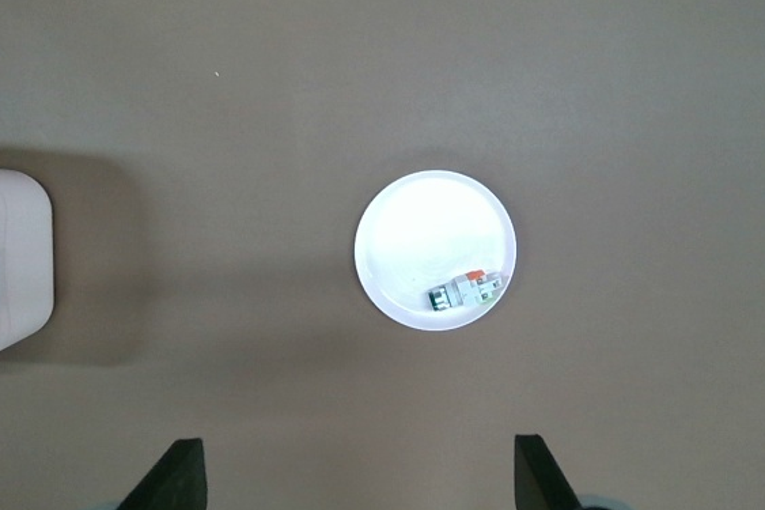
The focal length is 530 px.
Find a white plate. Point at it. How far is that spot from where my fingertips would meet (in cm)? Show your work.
Where the fingertips would meet: at (359, 446), depth ≈ 16.4 cm
White plate: at (435, 226), depth ≈ 61.0 cm
Forward = object depth - fingertip depth = 61.0 - 16.4 = 44.6 cm
Right of the fingertips ≈ 5.8 cm
Down from the fingertips ≈ -9.3 cm
Distance = √(forward² + right² + down²) = √(44.6² + 5.8² + (-9.3)²) = 45.9 cm
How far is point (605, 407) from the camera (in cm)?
64.2
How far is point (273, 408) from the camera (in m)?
0.65
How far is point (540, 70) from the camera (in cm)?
59.0
